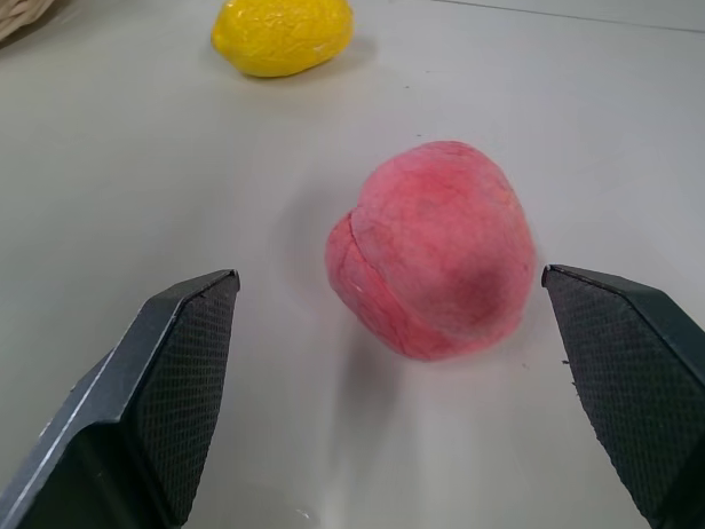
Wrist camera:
How far is the peach located at [432, 251] from me, looking through this camera (meters)? Leave out the unit.
Answer: 0.125
How far is the lemon located at [284, 30] from me, looking through this camera (meters)? Leave out the unit.
Answer: 0.227
How far is the surface at [477, 425] from me, looking through this camera (meters)? Leave out the unit.
Answer: 0.138
How far is the surface at [353, 480] from me, looking through this camera (meters)? Leave out the unit.
Answer: 0.129
